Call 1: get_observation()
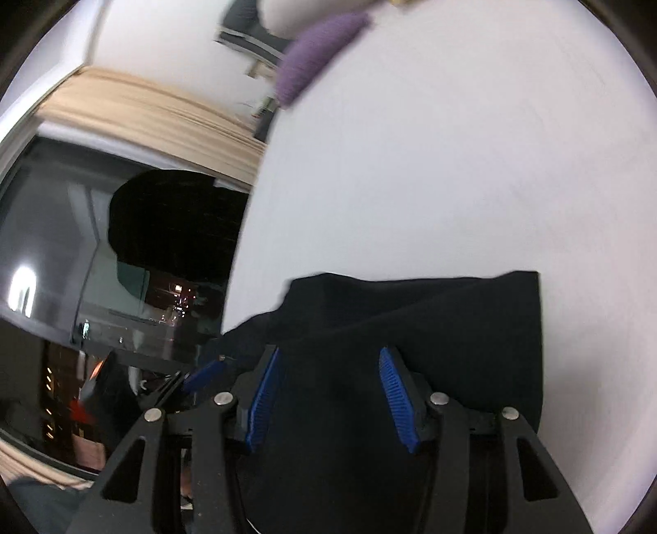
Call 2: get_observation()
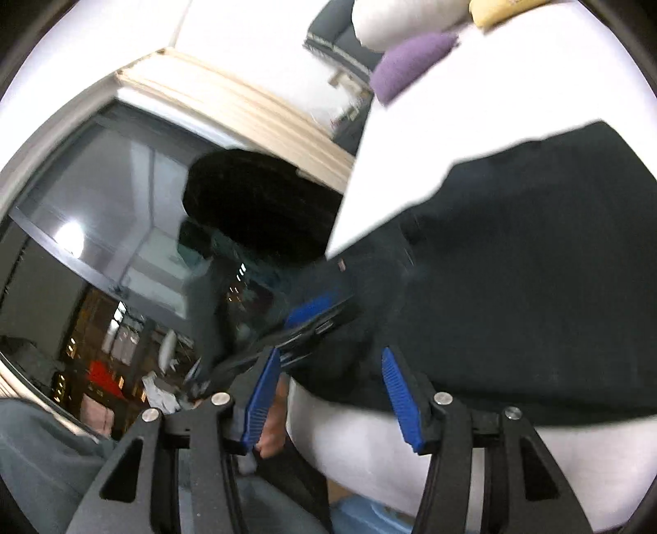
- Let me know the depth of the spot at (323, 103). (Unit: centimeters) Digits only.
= 170
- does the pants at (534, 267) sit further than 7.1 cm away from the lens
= Yes.
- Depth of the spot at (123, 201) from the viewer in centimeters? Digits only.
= 125
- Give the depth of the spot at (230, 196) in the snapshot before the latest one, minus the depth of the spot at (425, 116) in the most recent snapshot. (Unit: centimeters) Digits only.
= 75
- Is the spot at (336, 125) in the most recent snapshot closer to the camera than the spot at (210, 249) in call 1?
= No.
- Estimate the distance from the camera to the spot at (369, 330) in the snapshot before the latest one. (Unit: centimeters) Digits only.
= 15
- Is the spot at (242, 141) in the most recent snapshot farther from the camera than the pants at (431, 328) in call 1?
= Yes.
